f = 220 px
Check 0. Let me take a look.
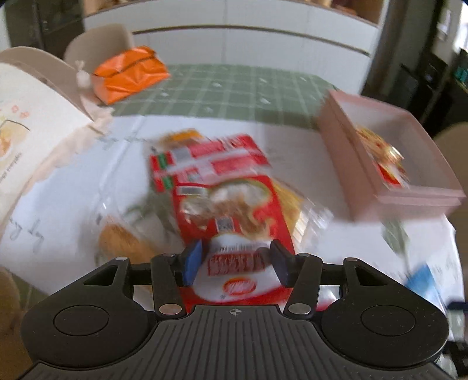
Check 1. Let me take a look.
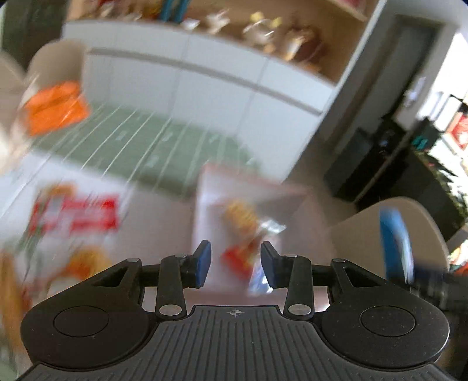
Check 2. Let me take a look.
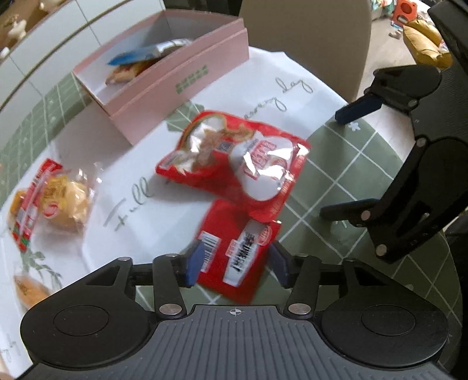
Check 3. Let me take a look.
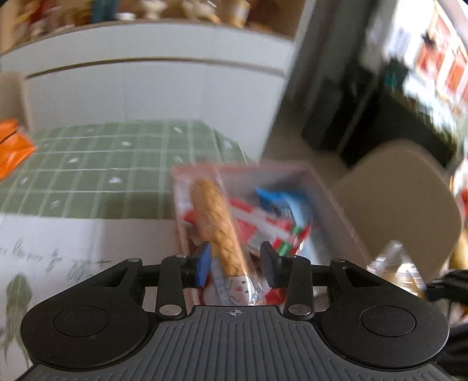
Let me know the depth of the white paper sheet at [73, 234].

It's 0.219 m away.

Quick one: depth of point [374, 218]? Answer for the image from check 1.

Roughly 0.574 m from the viewpoint.

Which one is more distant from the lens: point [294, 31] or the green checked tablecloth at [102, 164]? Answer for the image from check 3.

Looks like point [294, 31].

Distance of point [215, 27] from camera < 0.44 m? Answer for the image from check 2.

yes

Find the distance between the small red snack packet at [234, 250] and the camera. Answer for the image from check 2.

It's about 0.163 m away.

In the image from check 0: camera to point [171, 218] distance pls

The camera is 0.219 m from point [171, 218].

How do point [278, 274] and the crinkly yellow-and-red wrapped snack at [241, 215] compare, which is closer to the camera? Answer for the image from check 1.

Should be point [278, 274].

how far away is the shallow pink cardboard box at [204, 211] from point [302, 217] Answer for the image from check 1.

It's about 0.171 m.

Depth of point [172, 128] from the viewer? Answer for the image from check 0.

About 0.306 m.

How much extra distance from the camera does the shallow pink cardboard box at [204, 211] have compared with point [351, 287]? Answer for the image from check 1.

My estimate is 0.281 m.

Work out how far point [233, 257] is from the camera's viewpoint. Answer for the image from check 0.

It's 0.136 m away.

